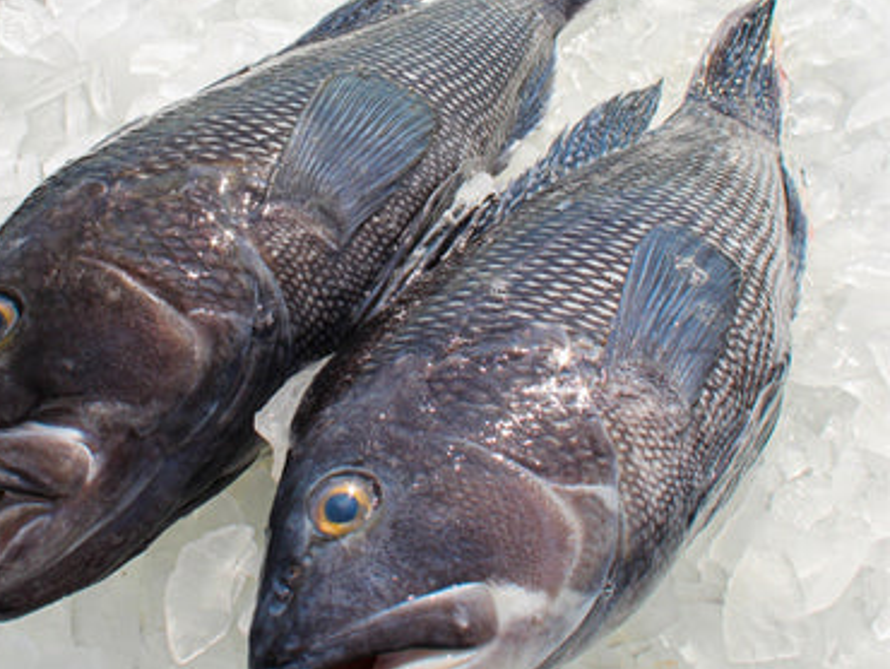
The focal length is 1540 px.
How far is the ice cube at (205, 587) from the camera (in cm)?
51.7
